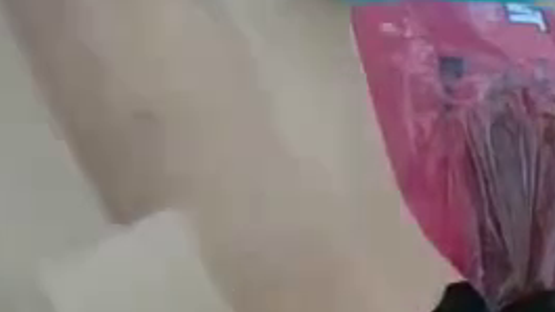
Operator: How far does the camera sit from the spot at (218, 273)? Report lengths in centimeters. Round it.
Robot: 21 cm
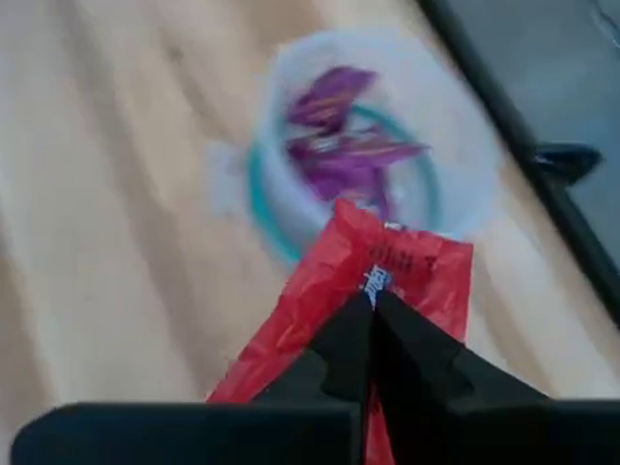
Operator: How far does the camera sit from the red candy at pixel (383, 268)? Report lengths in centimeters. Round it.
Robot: 11 cm
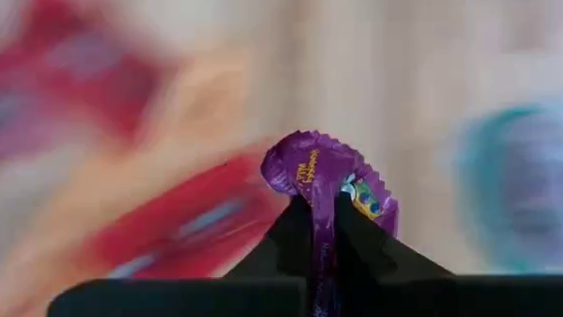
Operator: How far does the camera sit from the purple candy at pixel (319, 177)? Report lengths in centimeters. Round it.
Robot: 10 cm
